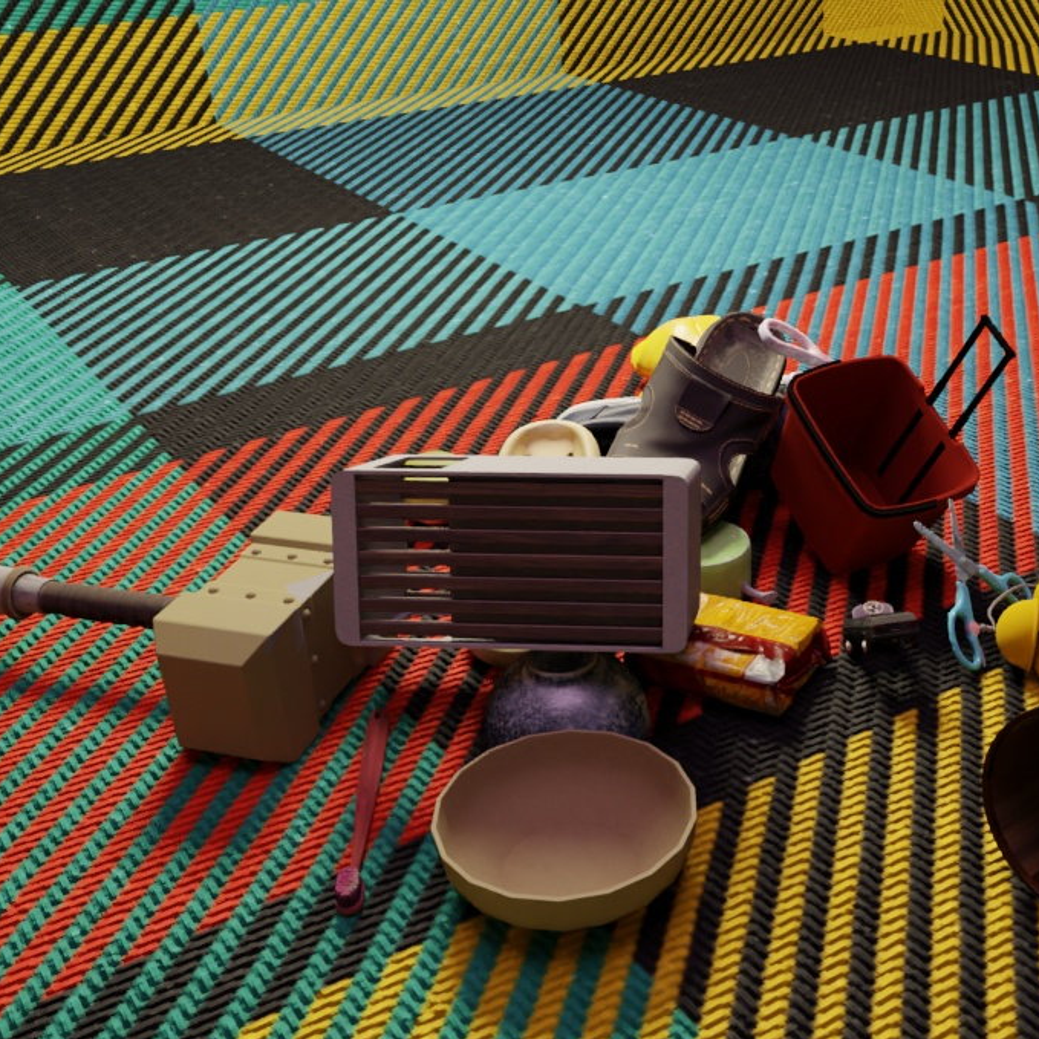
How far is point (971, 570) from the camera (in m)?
1.033
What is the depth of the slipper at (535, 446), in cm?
108.8
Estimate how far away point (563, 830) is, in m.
0.793
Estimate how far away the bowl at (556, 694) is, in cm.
94.6
